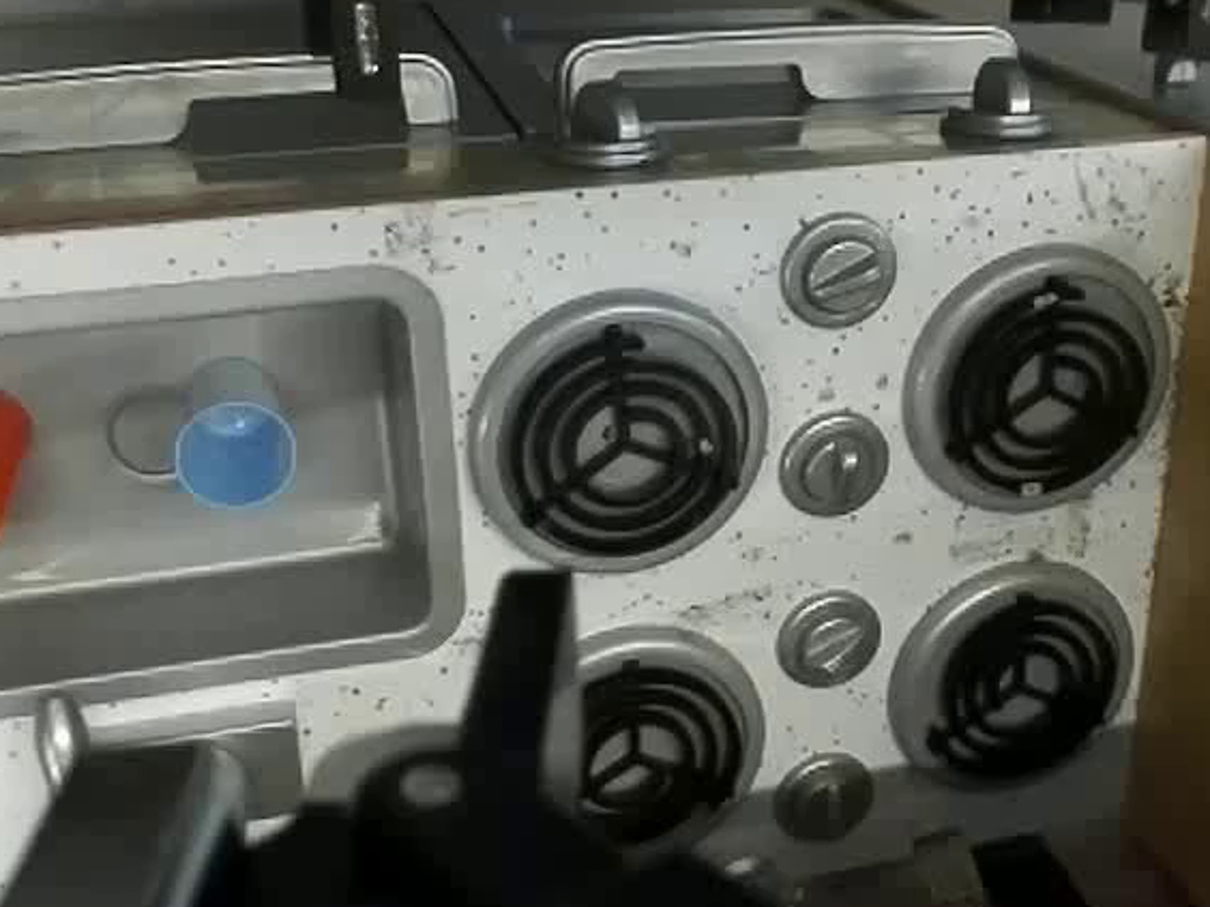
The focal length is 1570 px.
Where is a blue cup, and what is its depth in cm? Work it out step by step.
Position in the image: (232, 449)
Edges: (176, 433), (292, 433)
Size in the image = 292 − 176 = 116 px
Actual size ≈ 4.5 cm
Depth = focal length × actual size / size in the image = 1570 × 4.5 / 116 = 60.9 cm
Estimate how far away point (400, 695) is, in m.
0.700
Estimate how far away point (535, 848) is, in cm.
10.5
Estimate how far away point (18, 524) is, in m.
0.703
